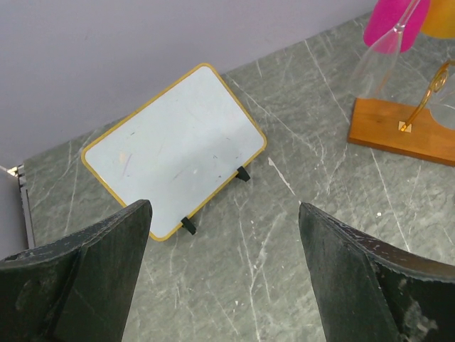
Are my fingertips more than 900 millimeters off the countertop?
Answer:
Nope.
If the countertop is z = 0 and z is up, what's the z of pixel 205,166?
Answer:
55 millimeters.
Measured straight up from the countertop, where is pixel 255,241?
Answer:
0 millimeters.
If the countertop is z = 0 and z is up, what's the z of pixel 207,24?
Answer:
147 millimeters.
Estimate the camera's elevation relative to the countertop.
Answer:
518 millimeters.
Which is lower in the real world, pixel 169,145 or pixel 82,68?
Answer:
Pixel 169,145.
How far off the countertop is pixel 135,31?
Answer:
187 millimeters.
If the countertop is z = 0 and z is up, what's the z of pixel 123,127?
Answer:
138 millimeters.
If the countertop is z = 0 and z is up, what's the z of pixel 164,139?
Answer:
104 millimeters.
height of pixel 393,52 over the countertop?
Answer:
196 millimeters.
